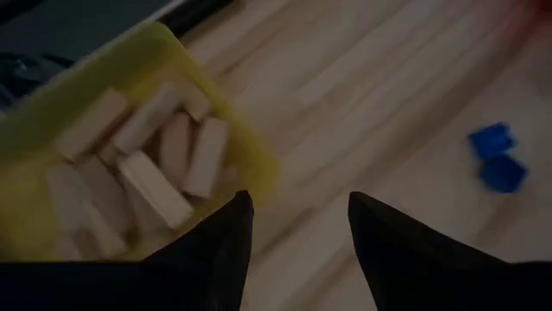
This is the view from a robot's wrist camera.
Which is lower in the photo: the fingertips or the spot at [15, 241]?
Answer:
the spot at [15, 241]
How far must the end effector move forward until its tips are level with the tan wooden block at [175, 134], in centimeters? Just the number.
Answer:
16.1
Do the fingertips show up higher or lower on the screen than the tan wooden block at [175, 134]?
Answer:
lower
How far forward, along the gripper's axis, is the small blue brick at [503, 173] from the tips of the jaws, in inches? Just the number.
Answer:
7.4
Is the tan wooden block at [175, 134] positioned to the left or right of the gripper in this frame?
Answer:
left
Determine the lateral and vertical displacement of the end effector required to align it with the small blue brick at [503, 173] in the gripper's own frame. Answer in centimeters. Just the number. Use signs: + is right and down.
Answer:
(24.1, 6.6)
